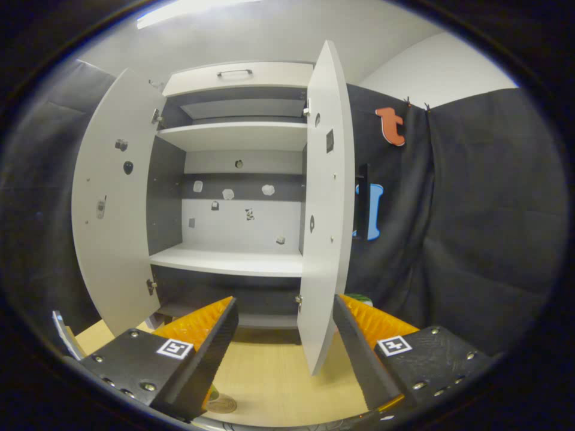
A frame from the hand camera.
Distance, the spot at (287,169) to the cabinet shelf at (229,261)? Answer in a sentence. It's about 47.0cm.
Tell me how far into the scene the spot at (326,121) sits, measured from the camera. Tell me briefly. Depth: 31.2cm.
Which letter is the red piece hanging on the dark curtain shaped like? A lowercase t
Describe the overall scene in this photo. A white cabinet stands with both doors swung open, showing mostly bare shelves and a few small stickers or marks inside. Dark curtains hang on either side, with colourful pieces on the right. A gripper with black and orange fingers reaches in from the bottom of the view.
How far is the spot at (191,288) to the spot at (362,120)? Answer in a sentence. I get 127.0cm.
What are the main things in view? An open cabinet with shelves, black curtains, a red letter-shaped piece, a blue piece, and two gripper fingers with orange parts.
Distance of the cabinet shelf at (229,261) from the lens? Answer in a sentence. It's roughly 58.1cm from the lens.
